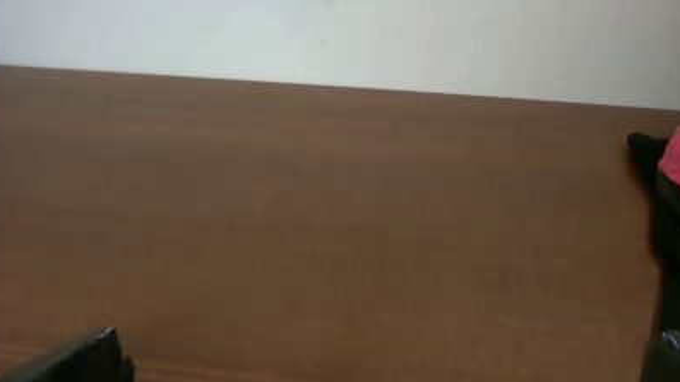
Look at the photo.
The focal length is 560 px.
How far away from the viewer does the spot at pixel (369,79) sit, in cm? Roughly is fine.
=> 61 centimeters.
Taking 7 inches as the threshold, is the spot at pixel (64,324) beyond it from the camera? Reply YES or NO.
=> YES.
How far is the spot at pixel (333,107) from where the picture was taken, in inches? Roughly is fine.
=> 23 inches.
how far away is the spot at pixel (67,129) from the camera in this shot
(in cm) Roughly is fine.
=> 53 centimeters.
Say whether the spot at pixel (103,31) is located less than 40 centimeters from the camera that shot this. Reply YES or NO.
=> NO.
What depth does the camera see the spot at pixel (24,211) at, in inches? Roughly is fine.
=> 17 inches.
